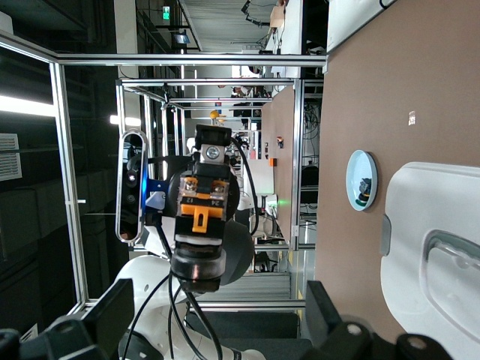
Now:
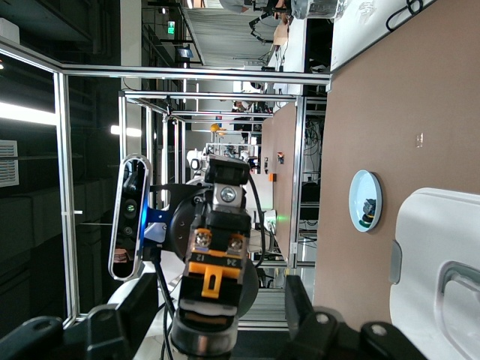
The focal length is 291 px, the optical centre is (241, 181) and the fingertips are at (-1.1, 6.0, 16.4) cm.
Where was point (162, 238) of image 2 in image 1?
[162, 206]
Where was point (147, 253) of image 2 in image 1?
[149, 218]
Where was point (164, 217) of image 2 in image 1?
[163, 186]
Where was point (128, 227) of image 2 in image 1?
[131, 195]
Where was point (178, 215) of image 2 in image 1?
[174, 181]
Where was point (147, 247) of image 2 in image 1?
[149, 214]
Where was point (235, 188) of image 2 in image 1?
[218, 147]
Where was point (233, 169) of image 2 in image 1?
[217, 133]
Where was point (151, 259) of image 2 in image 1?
[153, 224]
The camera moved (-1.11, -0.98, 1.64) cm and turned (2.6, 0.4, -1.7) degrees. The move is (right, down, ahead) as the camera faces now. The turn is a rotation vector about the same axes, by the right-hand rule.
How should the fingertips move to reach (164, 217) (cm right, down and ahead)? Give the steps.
In image 1: (163, 186)
Lens distortion: small, but the parallax is too slight for a reliable depth
Depth by eye: about 22.9 cm
Right of the camera = (x - centre x) * depth / focal length = (164 - 241) * 22.9 / 291 = -6.1 cm
Down from the camera = (y - centre y) * depth / focal length = (217 - 181) * 22.9 / 291 = 2.8 cm
From the fingertips = (right, down, depth) - fingertips = (-6.1, 2.8, 22.9) - (-1.1, 6.0, 16.4) = (-5.0, -3.2, 6.5) cm
Would closing now pinch that exact spot? no
